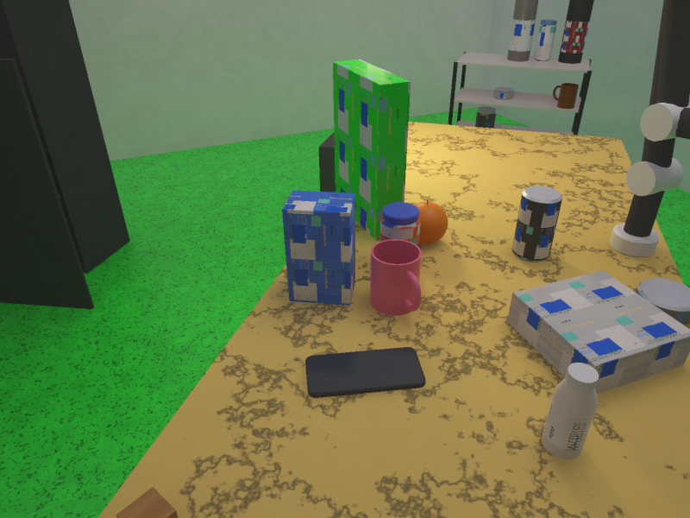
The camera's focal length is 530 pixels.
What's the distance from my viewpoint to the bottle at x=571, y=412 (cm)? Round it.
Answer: 55 centimetres
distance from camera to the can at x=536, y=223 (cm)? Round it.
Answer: 90 centimetres
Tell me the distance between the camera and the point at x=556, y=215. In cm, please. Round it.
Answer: 90 centimetres
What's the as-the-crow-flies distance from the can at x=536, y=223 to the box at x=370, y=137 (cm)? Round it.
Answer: 32 centimetres
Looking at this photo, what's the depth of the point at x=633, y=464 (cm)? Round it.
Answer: 58 centimetres
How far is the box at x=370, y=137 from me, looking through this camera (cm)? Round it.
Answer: 94 centimetres
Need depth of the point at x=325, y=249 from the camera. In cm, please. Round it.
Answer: 79 centimetres
